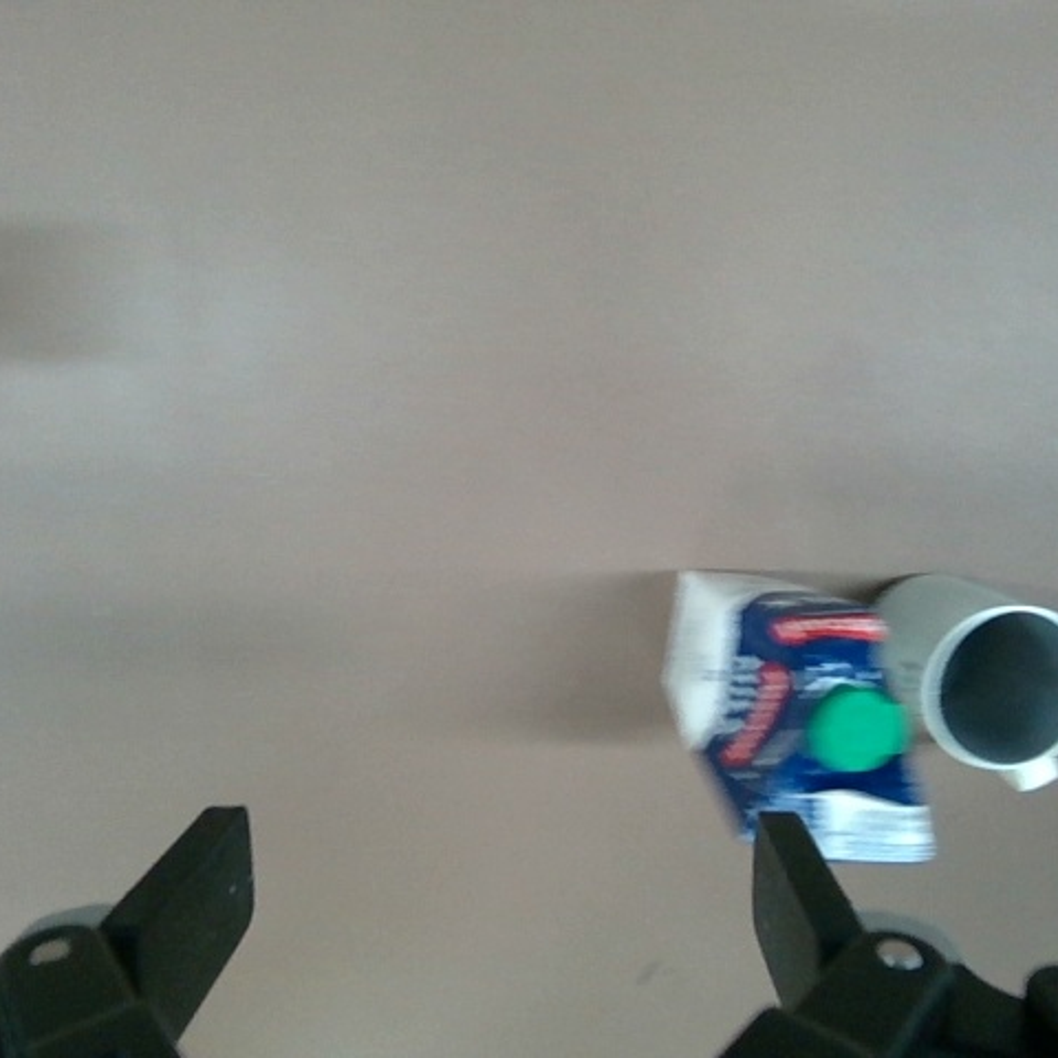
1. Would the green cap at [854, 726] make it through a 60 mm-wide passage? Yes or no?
Yes
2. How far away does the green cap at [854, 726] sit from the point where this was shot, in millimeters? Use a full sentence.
The distance from the camera to the green cap at [854, 726] is 307 mm.
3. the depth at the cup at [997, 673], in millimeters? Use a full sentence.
The cup at [997, 673] sits 479 mm from the camera.
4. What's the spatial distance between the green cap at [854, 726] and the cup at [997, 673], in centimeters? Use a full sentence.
The estimated distance from the cup at [997, 673] to the green cap at [854, 726] is 22.3 cm.
